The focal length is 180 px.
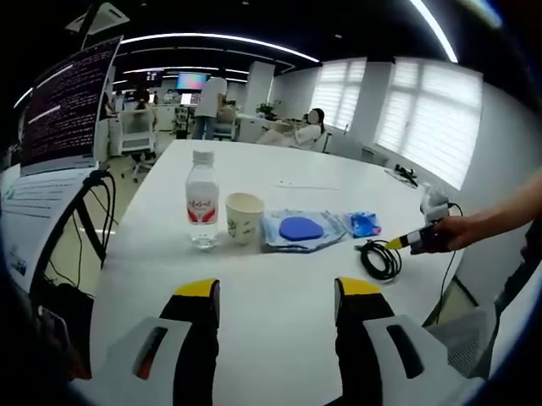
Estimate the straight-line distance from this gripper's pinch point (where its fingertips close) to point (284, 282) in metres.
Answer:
0.180

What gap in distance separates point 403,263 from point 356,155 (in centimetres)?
180.7

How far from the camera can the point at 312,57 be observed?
3519 millimetres

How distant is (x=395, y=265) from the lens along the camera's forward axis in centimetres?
35.0

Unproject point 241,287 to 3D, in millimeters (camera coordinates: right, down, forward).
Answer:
(-56, 135, 256)

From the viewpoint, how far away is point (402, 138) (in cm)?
220.7

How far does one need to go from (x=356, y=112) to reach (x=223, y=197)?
141.70 inches

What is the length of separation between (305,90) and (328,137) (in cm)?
259.2

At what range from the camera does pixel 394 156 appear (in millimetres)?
2382

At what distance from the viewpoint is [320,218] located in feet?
1.510

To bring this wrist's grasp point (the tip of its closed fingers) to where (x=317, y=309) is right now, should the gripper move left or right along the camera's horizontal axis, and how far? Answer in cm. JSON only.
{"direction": "right", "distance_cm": 6.6}

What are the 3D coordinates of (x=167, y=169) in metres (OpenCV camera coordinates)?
(-0.397, -0.116, 0.553)

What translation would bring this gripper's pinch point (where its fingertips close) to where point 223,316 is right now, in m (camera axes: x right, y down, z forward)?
(-0.071, 0.110, 0.080)

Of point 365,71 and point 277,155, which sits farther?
point 365,71

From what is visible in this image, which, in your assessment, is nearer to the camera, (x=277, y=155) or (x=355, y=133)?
(x=277, y=155)

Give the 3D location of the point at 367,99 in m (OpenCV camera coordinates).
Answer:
(1.751, -1.989, 2.749)

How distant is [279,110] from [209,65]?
3110mm

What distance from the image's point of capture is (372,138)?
2.782 metres

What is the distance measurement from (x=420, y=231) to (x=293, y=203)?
359mm

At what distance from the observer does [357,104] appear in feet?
9.816

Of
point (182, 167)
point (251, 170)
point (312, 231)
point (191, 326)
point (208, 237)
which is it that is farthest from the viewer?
point (251, 170)

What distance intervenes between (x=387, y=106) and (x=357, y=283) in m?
3.399

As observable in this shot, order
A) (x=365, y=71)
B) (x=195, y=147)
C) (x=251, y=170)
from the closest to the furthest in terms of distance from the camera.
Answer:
1. (x=251, y=170)
2. (x=195, y=147)
3. (x=365, y=71)

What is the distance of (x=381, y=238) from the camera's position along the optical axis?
0.460m

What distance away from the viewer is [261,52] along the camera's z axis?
401.8cm

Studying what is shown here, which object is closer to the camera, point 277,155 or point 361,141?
point 277,155

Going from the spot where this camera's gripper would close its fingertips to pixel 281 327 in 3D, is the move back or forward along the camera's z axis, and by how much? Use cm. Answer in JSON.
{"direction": "forward", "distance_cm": 8.3}
